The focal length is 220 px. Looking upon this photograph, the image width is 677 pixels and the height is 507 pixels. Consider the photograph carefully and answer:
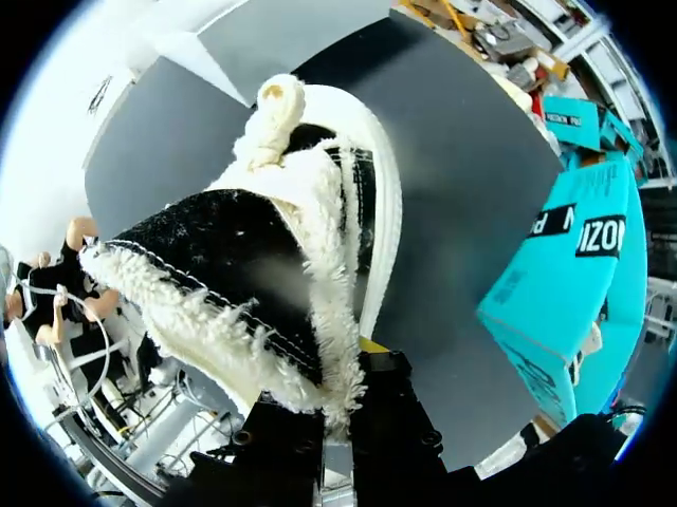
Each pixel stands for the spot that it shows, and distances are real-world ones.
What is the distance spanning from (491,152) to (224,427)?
1.32 meters

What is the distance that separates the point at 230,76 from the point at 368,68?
0.17m

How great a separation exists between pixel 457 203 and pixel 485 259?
7.6cm

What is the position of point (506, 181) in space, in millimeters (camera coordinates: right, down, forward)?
(217, -91, 223)

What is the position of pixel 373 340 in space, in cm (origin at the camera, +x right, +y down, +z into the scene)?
(3.9, 10.2, 24.0)

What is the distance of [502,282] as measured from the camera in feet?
0.72

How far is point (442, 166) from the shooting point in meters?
0.23

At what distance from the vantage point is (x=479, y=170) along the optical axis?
22.4 cm

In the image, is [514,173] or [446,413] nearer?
[514,173]

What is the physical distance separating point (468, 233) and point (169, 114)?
46.5 cm

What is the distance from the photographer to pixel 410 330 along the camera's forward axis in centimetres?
23.7

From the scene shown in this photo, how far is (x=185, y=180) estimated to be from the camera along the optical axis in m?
0.23

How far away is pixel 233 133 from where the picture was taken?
230 millimetres

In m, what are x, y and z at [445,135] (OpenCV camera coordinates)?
(0.128, -0.140, 0.224)

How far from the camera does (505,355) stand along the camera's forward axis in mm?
235

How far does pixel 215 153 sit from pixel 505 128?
396mm

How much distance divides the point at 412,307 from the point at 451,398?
6.68 inches

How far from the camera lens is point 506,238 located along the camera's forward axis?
0.23 metres

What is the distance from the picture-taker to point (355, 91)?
224mm
